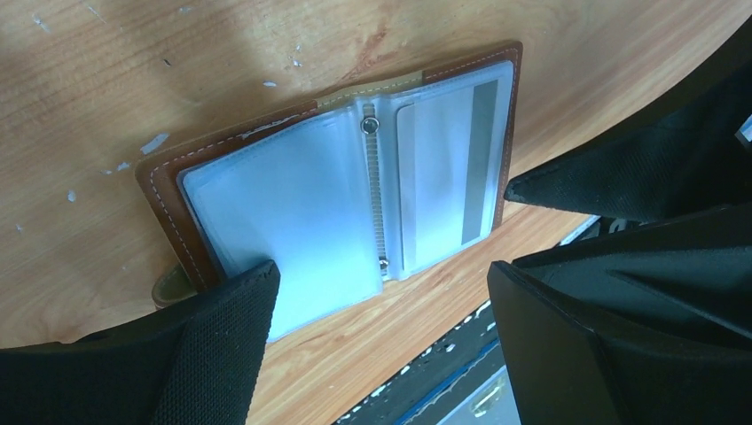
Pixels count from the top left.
How far away from the fingertips is the card holder @ 348,190 (millimetres)? Roughly is fine. 31 millimeters
How far left or right should I steer the arm to line up with the brown stitched cover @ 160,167 (millimetres)? Roughly is fine. 64 millimeters to the left
What's the camera depth reading for the brown stitched cover (millimetres)? Roughly is fine. 112 millimeters
